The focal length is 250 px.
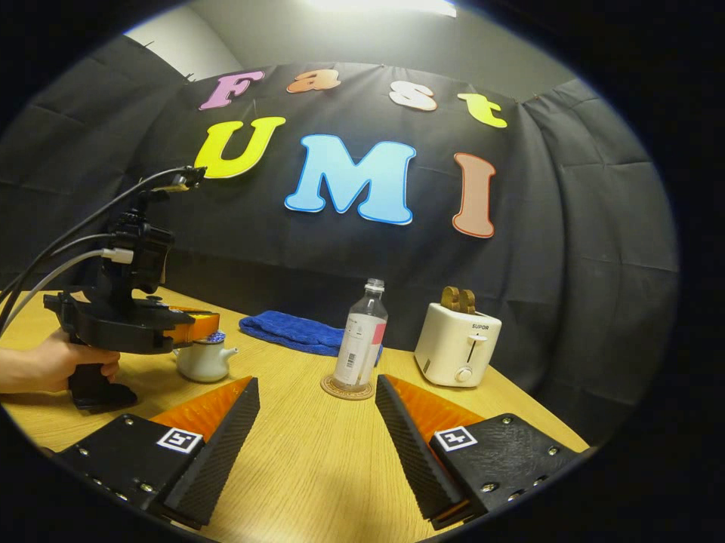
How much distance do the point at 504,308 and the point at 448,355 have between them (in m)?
0.378

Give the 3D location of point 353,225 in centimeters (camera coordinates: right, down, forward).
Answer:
(-2.0, -13.8, 62.7)

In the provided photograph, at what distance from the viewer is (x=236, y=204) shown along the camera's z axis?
0.620 m

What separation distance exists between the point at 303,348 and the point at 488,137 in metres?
1.017

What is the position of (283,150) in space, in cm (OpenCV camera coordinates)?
(-23.1, -44.4, 64.2)

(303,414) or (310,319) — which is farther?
(310,319)

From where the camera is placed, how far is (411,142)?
2.204ft

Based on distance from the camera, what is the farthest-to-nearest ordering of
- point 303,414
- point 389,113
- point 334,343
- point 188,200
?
1. point 389,113
2. point 188,200
3. point 334,343
4. point 303,414

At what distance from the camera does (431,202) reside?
0.647m

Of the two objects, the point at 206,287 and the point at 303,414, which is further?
the point at 206,287

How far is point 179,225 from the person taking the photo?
2.006ft

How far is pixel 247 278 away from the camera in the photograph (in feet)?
2.039

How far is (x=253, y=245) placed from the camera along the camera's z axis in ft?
2.027

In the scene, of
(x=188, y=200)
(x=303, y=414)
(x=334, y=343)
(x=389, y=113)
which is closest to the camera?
(x=303, y=414)

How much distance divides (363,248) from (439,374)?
15.50 inches

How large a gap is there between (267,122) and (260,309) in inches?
29.24

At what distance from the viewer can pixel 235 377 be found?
0.915 ft

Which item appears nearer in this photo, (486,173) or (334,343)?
(334,343)

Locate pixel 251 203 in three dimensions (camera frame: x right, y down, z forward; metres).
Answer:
(-0.319, -0.233, 0.621)

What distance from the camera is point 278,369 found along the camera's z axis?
1.138 feet

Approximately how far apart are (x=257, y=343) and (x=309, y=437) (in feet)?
0.967

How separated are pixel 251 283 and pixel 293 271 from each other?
0.133 metres

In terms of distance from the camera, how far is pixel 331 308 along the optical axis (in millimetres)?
625
